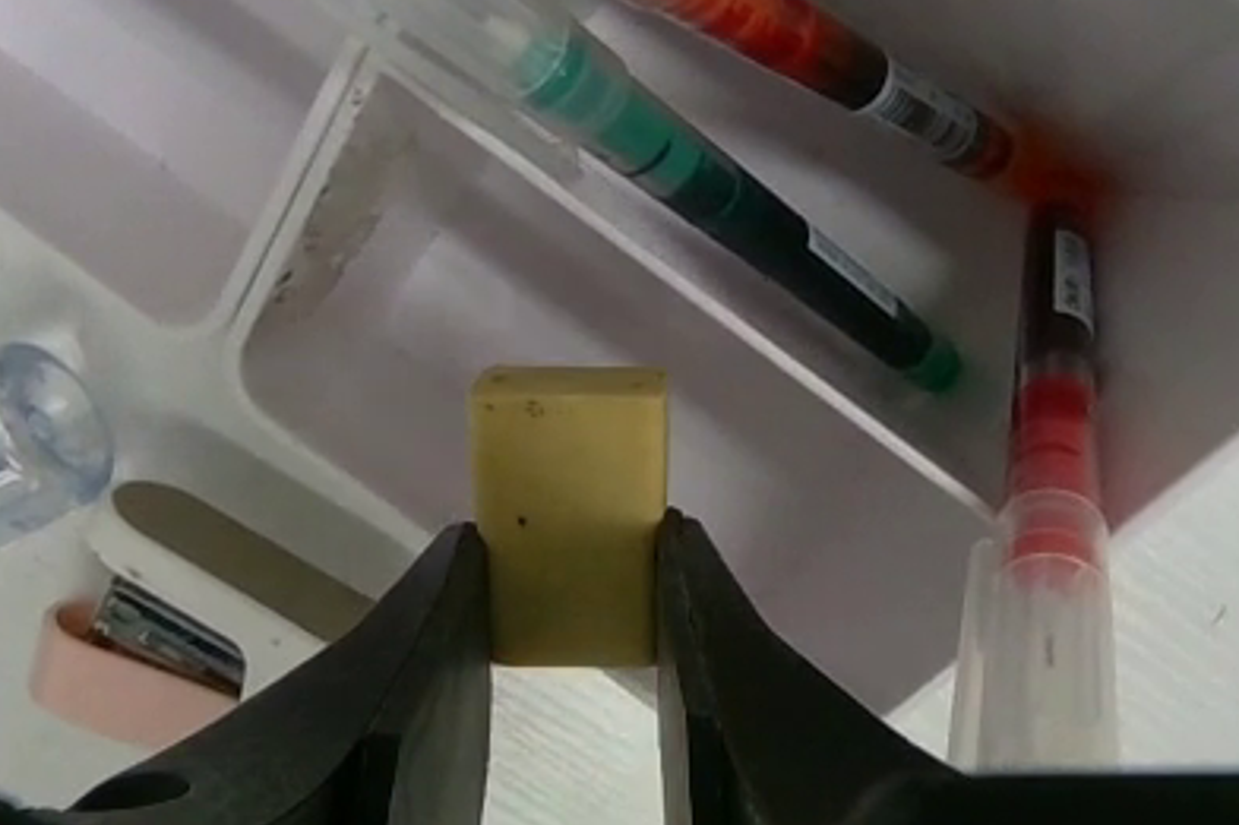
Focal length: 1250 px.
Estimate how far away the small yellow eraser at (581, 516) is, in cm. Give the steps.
Real size ≈ 2.0 cm
Edges: (475, 516), (662, 516)
Apparent size = 662 − 475 = 187 px
Depth = focal length × real size / apparent size = 1250 × 2.0 / 187 = 13.4 cm
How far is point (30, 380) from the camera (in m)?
0.21
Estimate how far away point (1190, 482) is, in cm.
12.6
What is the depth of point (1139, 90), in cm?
14.1
